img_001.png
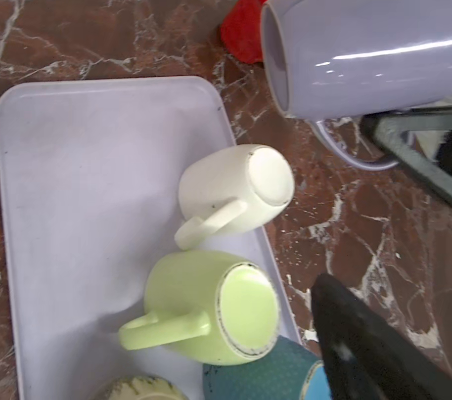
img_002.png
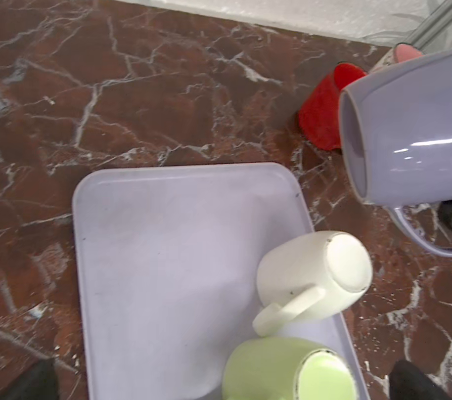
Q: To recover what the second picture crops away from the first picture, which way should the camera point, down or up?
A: Down
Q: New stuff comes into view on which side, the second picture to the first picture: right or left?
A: Right
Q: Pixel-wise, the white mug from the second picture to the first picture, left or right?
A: Left
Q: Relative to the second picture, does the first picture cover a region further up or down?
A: Down
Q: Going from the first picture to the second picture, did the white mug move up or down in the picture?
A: Down
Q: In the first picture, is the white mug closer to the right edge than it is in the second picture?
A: No
